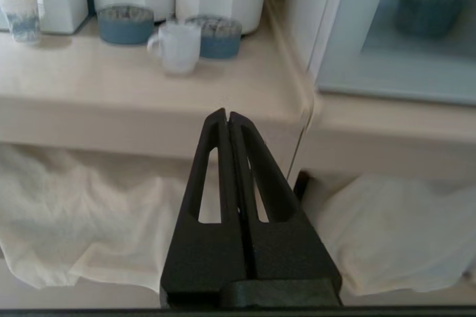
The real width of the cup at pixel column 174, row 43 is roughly 9cm.
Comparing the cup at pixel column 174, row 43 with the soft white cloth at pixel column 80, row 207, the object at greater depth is the soft white cloth.
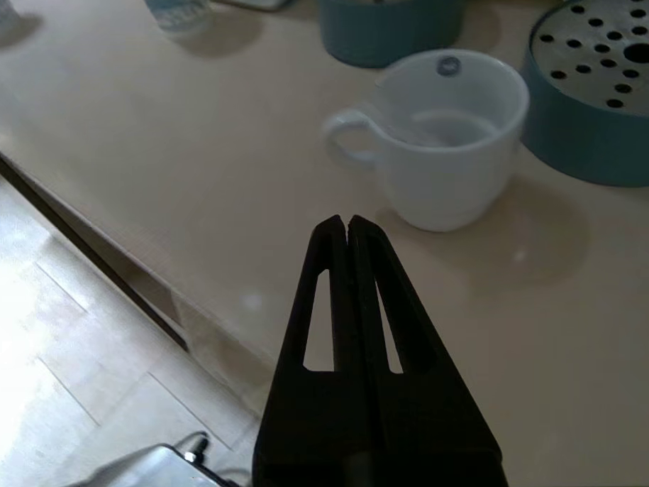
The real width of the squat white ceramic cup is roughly 9cm.
